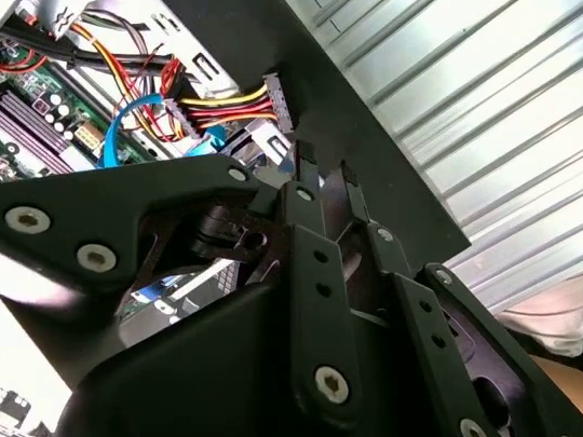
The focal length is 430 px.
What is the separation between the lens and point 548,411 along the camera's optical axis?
0.087 meters

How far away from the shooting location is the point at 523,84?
13.62 inches

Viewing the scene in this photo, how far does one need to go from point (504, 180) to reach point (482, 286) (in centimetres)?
13.0

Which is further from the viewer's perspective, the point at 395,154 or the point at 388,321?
the point at 395,154

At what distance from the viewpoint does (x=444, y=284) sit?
0.387 ft

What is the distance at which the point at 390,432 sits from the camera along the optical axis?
0.071 m

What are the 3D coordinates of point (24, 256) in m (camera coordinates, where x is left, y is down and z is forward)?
(0.040, 0.006, 0.064)

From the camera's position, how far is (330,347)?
0.072 metres

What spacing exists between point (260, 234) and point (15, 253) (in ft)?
0.201

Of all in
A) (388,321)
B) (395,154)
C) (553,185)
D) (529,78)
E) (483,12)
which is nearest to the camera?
(388,321)

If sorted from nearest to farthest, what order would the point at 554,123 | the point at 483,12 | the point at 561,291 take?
the point at 483,12, the point at 554,123, the point at 561,291

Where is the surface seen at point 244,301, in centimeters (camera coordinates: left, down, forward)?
(0.9, 1.6, 8.2)

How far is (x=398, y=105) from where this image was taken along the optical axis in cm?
35.8

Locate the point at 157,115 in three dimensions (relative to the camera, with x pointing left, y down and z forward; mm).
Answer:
(94, -72, 297)

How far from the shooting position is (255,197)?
0.115 m

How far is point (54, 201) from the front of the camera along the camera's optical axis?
0.246ft

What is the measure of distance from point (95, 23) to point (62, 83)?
64 millimetres

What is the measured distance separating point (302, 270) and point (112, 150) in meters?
0.128

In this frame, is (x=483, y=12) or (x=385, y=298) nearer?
(x=385, y=298)

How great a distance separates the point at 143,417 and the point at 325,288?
41 mm

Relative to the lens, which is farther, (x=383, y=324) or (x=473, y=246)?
(x=473, y=246)

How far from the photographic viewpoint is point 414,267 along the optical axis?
22.6cm
